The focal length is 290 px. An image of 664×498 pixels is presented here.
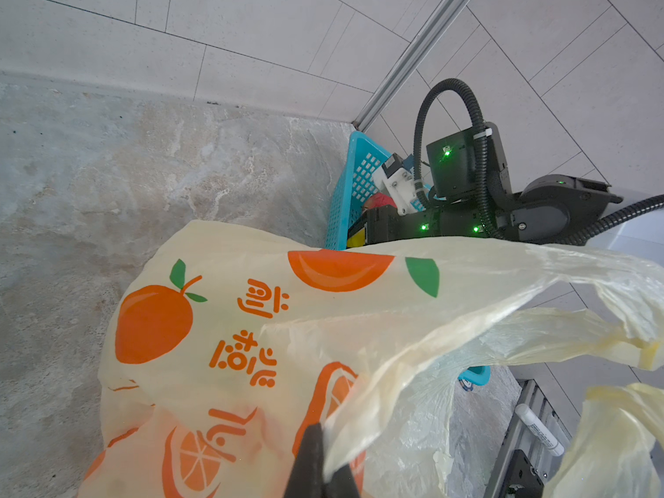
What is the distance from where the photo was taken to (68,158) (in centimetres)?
31.2

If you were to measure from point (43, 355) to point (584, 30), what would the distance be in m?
0.863

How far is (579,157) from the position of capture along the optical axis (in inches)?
22.86

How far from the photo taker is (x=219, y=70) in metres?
0.486

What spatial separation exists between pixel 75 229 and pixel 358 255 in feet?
0.985

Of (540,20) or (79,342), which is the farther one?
(540,20)

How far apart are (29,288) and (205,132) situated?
0.988 feet

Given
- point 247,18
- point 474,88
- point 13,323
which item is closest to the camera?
point 13,323

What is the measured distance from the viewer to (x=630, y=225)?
0.264 m

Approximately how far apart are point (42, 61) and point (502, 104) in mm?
757

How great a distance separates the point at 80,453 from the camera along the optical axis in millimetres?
204

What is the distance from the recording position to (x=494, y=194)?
0.306 m

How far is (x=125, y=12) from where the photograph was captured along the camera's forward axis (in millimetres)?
364

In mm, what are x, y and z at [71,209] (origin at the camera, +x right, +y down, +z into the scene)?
(-266, -37, 288)

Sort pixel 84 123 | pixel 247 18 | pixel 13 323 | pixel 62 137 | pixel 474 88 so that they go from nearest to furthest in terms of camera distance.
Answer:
pixel 13 323 → pixel 62 137 → pixel 84 123 → pixel 247 18 → pixel 474 88

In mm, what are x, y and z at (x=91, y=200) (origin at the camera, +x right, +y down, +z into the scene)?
(-258, -48, 304)

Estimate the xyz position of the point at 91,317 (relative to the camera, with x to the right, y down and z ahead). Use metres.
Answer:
(-0.220, 0.059, 0.252)

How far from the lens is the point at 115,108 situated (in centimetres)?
38.1

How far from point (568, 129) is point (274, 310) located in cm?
68.7

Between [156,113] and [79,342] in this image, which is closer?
[79,342]

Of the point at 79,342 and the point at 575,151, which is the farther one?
the point at 575,151

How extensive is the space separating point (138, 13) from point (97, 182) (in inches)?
8.39

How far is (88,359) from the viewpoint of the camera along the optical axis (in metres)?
0.235
